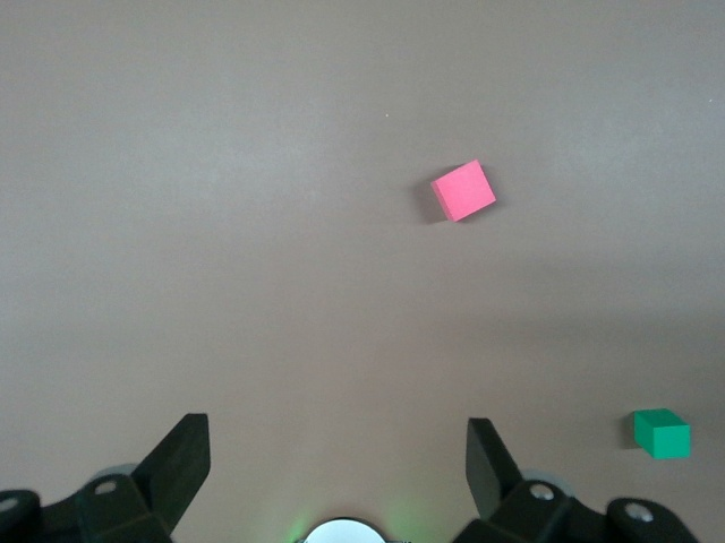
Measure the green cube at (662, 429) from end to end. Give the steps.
Actual span ≈ 7.1 cm
Edge pixels: (662, 408), (662, 458)
Span in pixels = 458 - 408 = 50 px
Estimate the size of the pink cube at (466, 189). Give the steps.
Actual span ≈ 6.6 cm
Edge pixels: (440, 203), (486, 180)
Span in pixels = sqrt((486 - 440)^2 + (203 - 180)^2) = 51 px
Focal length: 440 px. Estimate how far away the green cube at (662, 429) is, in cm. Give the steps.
Distance from the camera = focal length * actual span / span in pixels = 440 * 7.1 / 50 = 62.5 cm
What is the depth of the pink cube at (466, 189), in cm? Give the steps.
Distance from the camera = focal length * actual span / span in pixels = 440 * 6.6 / 51 = 56.9 cm
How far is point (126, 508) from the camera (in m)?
0.10
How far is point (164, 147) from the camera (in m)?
0.63
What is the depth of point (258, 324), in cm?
67.2
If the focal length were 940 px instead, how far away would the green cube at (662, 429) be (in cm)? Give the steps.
Distance from the camera = focal length * actual span / span in pixels = 940 * 7.1 / 50 = 133.5 cm
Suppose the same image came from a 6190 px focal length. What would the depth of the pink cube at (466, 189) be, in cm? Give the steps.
Distance from the camera = focal length * actual span / span in pixels = 6190 * 6.6 / 51 = 801.1 cm
